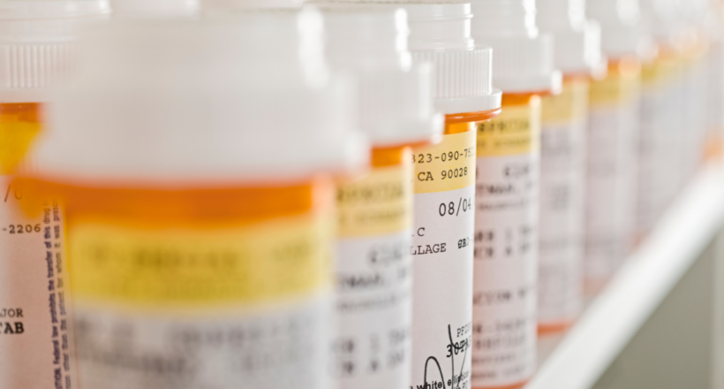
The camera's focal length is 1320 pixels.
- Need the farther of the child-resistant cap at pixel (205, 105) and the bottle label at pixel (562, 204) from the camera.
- The bottle label
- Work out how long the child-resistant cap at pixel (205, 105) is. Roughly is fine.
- 4 centimeters
